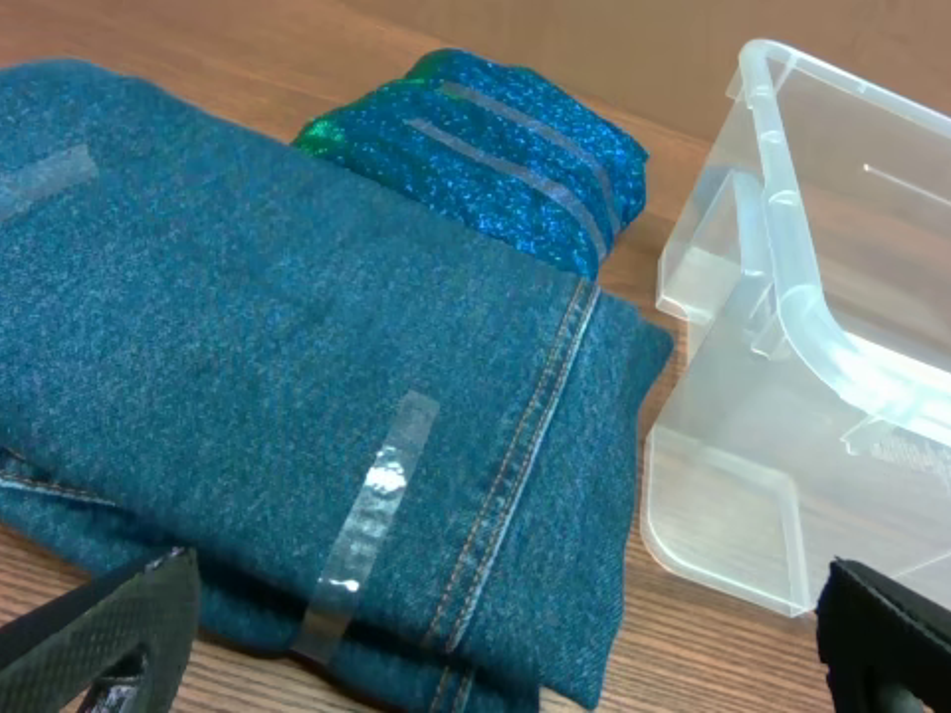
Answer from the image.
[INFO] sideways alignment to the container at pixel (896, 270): right 252 mm
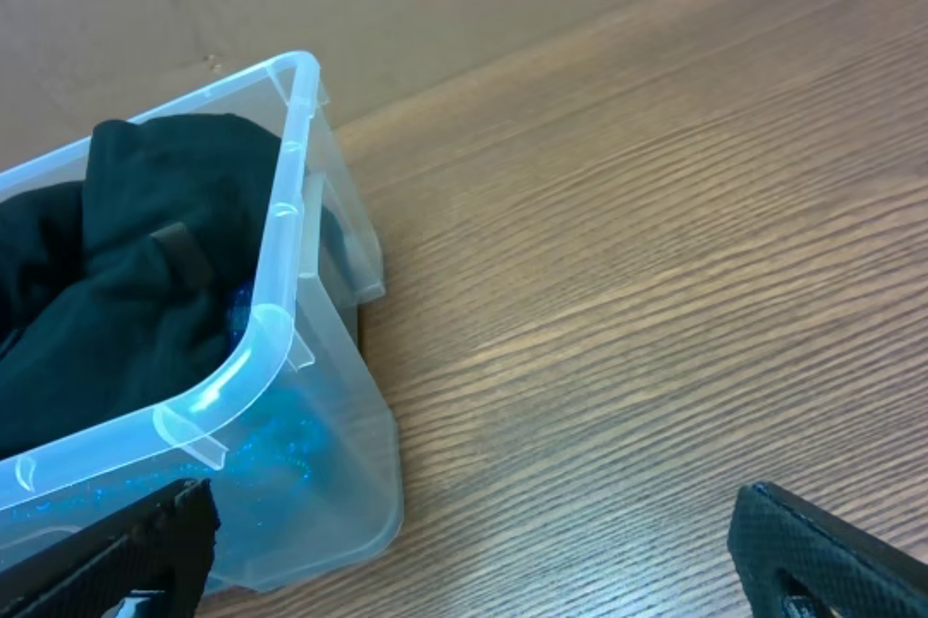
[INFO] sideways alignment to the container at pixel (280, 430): left 62 mm
